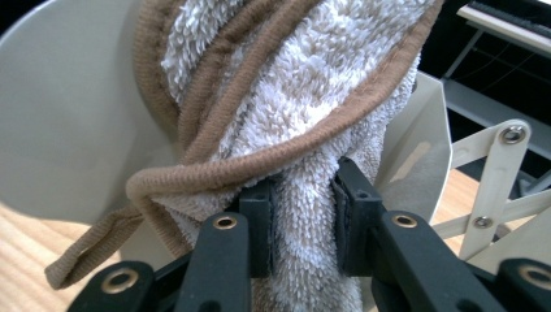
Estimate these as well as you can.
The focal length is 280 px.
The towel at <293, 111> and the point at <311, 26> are 2.8 cm apart.
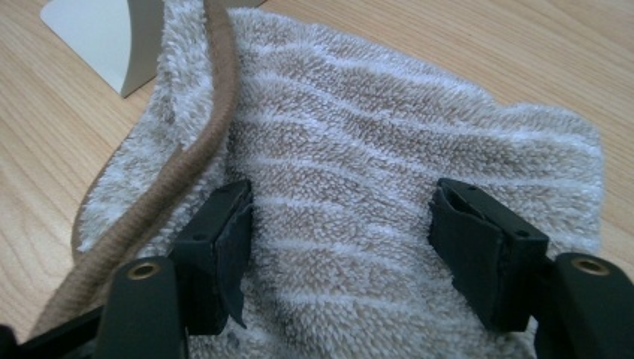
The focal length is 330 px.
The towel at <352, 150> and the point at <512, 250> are 5.6 cm apart.
